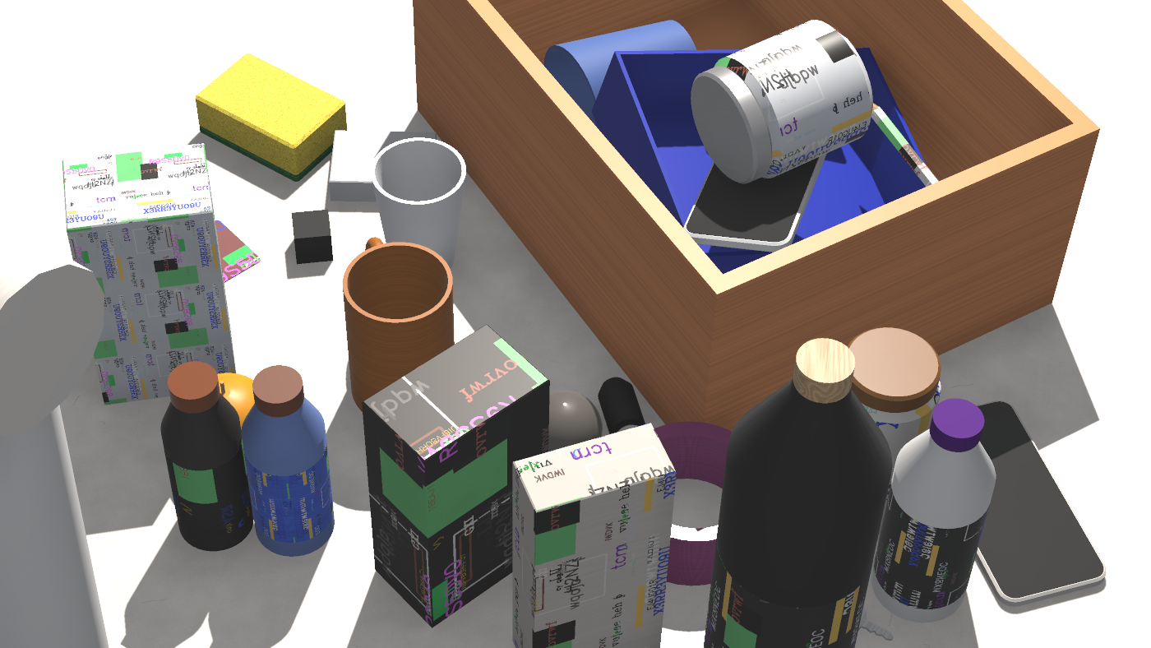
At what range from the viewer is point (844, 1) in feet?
5.326

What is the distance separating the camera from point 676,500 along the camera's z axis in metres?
1.429

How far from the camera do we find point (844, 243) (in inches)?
53.43

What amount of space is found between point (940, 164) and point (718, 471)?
32.1 cm

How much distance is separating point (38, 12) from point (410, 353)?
53.2 cm

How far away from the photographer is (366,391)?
144.9 centimetres

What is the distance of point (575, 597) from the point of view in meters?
1.271

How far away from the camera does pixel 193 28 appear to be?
1.730 meters

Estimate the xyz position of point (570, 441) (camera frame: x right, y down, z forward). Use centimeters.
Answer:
(-0.3, 7.6, 141.0)

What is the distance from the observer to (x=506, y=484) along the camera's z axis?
1.313 m

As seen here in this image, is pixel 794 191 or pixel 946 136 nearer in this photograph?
pixel 794 191

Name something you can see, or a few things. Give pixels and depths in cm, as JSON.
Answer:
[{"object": "block", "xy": [312, 236], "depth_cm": 154.4}, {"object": "bottle", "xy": [205, 460], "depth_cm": 132.4}]

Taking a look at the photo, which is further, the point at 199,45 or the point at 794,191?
the point at 199,45

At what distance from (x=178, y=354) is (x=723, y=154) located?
386 mm

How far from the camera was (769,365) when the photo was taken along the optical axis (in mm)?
1408

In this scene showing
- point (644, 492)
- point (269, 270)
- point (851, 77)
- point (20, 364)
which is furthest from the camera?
point (269, 270)

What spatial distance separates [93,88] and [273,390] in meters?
0.480

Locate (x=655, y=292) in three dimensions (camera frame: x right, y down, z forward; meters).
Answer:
(0.052, -0.020, 1.401)
